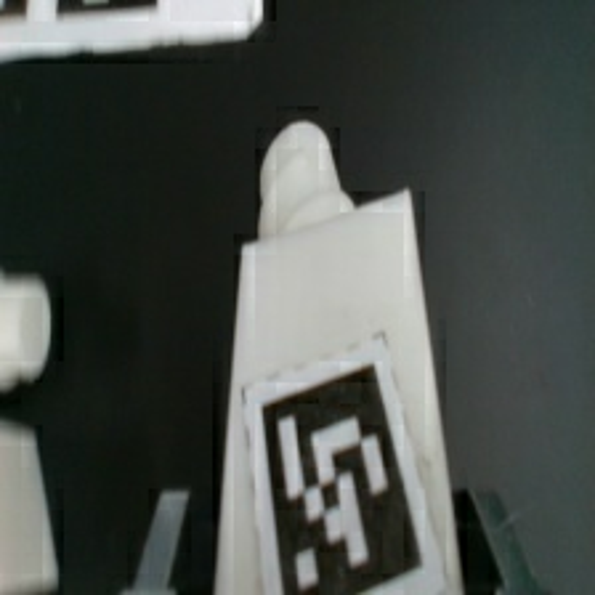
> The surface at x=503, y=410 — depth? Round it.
18 centimetres
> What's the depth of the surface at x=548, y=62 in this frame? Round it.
20 centimetres
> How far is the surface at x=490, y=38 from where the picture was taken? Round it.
20 centimetres
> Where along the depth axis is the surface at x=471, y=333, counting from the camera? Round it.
18 centimetres
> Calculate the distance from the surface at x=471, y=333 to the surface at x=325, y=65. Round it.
10 centimetres
